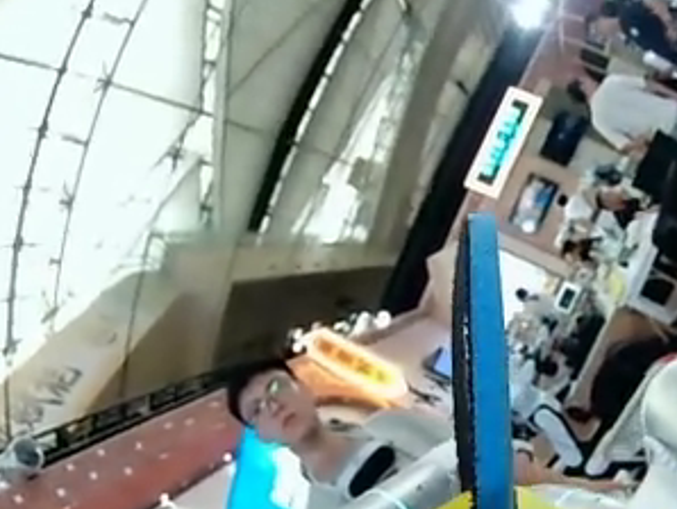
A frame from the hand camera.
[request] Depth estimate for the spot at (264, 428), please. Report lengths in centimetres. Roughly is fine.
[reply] About 111 centimetres.
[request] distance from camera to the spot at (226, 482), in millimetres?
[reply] It's roughly 3353 millimetres from the lens.
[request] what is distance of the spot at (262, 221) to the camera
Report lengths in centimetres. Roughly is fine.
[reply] About 592 centimetres from the camera.
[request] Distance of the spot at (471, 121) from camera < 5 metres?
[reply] Nope
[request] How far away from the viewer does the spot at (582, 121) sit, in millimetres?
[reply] Its depth is about 6140 millimetres.
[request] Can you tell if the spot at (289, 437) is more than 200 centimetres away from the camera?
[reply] Nope
